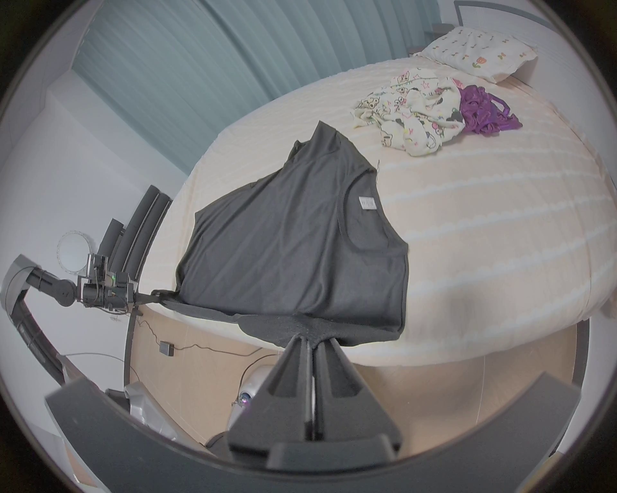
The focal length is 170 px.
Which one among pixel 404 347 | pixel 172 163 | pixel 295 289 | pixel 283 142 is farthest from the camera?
pixel 172 163

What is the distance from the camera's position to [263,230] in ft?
1.13

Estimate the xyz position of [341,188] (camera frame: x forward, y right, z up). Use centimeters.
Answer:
(29.4, 6.2, 10.8)

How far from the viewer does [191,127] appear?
1393mm

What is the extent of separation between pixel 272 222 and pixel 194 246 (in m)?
0.30

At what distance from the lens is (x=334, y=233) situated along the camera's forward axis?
0.27 metres

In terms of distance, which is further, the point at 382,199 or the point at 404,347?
the point at 382,199

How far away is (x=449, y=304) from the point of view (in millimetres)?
165

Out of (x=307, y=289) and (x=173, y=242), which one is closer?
(x=307, y=289)

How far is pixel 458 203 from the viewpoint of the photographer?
0.667ft

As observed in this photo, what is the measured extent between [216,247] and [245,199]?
15.1 centimetres

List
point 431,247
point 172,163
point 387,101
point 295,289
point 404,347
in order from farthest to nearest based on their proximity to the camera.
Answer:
point 172,163 → point 387,101 → point 295,289 → point 431,247 → point 404,347

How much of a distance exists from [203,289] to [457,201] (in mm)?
546

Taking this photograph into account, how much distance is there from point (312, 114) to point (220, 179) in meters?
0.45

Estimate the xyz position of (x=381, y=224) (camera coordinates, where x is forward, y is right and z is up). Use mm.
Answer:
(246, 116, 36)

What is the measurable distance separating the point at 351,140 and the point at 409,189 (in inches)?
8.53

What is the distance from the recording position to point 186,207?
0.65 m

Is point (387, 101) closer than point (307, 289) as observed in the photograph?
No

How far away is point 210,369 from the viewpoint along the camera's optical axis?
2.398ft

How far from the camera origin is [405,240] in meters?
0.22

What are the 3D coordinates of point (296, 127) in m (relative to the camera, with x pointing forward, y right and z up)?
(0.535, -0.043, 0.445)

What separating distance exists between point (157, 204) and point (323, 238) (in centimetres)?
241.2

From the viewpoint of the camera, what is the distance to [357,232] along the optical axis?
255 mm
